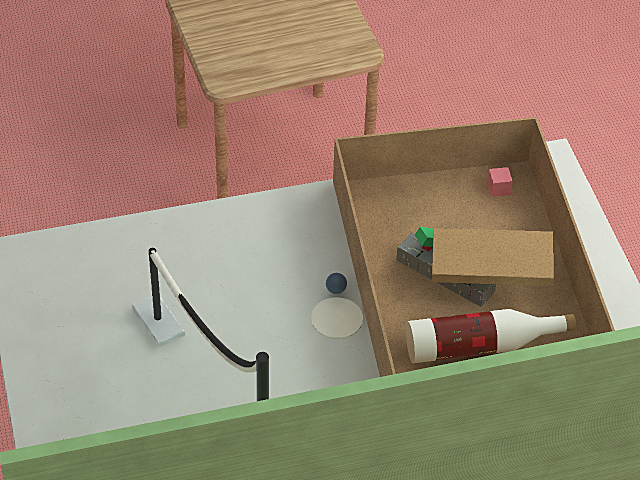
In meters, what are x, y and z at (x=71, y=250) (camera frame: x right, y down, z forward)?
(-0.470, 0.020, 3.169)

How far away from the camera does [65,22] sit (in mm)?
4701

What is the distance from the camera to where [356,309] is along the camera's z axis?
10.108 ft

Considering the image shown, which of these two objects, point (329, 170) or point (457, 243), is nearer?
point (457, 243)

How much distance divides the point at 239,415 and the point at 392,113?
2355mm

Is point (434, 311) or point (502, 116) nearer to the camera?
point (434, 311)

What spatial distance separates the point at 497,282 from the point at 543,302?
0.401 ft

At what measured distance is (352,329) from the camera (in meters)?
3.049

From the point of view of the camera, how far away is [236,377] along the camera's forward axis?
2.977 m

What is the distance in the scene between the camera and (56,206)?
4233mm

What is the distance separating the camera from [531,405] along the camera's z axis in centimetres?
237.4

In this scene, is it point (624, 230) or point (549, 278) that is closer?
point (549, 278)

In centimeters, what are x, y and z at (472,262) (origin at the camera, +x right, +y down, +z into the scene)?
(27.6, 4.1, 303.9)

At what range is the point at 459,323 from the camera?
2.967 meters

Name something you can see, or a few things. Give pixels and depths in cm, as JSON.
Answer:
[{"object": "block", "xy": [499, 181], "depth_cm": 325.3}, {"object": "bottle", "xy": [478, 333], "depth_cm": 296.2}]

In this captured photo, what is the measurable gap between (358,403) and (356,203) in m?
1.041

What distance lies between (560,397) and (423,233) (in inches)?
30.70

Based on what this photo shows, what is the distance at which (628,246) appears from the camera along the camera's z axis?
418.0 centimetres
